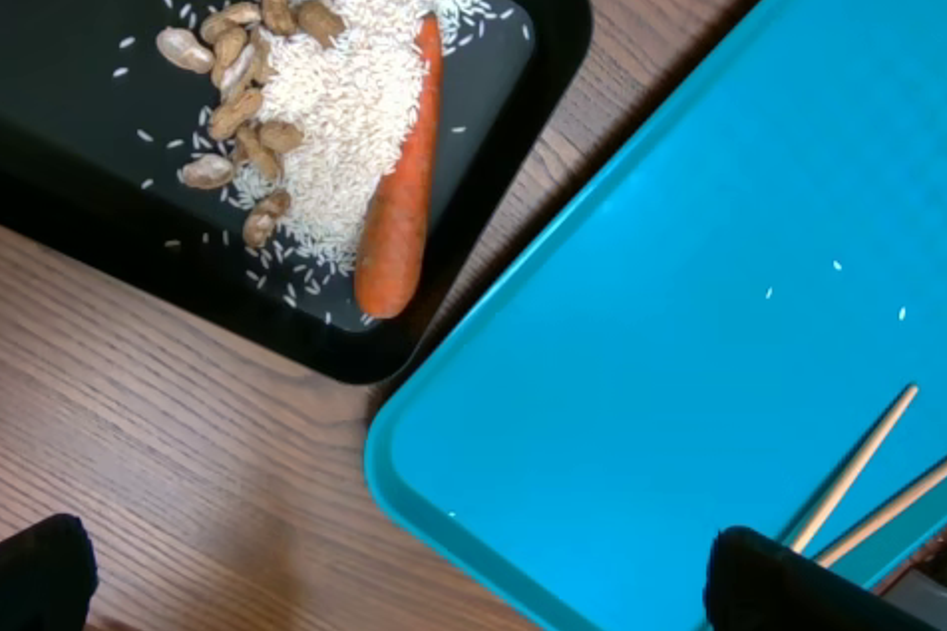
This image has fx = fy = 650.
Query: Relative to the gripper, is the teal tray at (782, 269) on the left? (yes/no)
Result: no
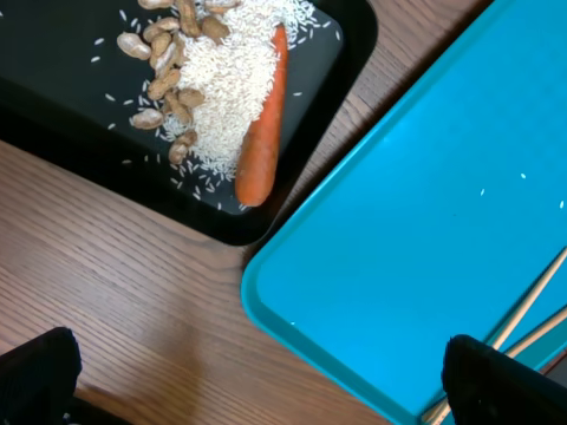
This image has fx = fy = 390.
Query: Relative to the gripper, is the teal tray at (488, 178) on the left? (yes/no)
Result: no
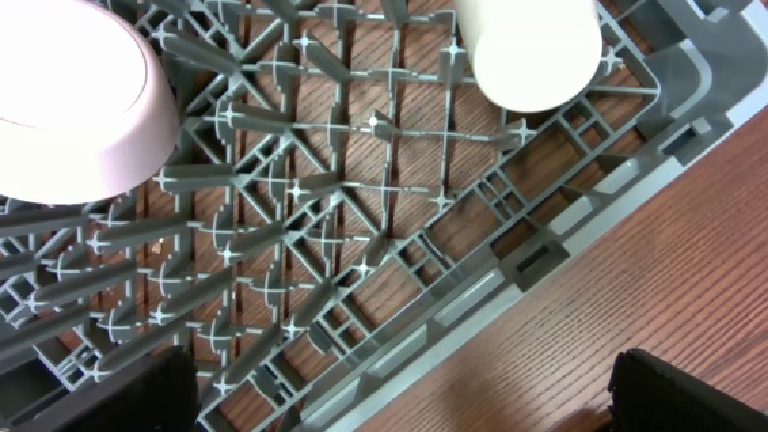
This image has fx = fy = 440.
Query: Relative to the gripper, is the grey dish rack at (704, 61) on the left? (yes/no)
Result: no
